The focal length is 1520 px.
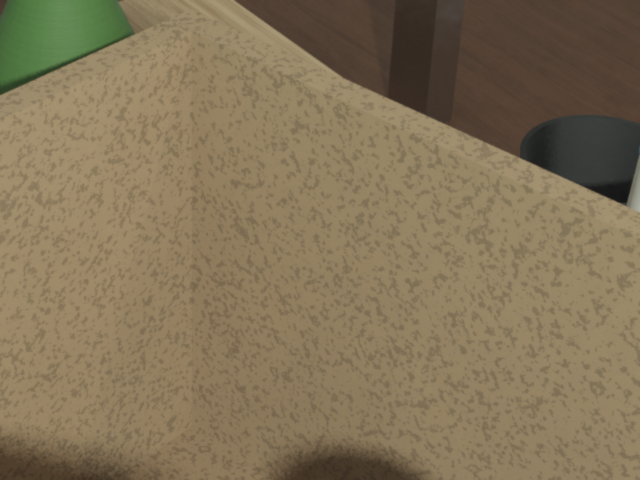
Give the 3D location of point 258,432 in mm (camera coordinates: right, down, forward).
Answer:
(-29, 90, 713)

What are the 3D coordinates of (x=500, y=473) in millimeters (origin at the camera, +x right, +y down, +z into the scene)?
(73, 94, 613)

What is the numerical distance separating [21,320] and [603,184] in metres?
0.355

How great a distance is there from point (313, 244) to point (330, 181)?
35 mm

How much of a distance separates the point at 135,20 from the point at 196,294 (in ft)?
1.480

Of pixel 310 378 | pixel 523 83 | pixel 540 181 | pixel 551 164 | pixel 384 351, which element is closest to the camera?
pixel 540 181

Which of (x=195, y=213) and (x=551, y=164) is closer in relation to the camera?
(x=195, y=213)

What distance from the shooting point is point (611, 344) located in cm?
54.4

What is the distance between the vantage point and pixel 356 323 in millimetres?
633

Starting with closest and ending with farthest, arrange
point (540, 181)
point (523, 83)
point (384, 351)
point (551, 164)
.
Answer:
point (540, 181) → point (384, 351) → point (551, 164) → point (523, 83)

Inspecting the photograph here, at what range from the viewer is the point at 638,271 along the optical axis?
0.522m

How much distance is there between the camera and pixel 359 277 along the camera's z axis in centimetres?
61.9

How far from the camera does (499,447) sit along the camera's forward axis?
0.607 meters

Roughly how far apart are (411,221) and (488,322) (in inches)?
1.92

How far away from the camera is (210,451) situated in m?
0.734

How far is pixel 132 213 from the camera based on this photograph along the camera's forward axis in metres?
0.643

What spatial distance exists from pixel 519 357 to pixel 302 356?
0.400 feet

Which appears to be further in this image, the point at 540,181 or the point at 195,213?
the point at 195,213

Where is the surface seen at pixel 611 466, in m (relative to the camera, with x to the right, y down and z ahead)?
(0.109, 0.085, 0.570)

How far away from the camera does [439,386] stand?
61.5 cm

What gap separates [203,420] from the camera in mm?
740

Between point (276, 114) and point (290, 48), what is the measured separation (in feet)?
1.565
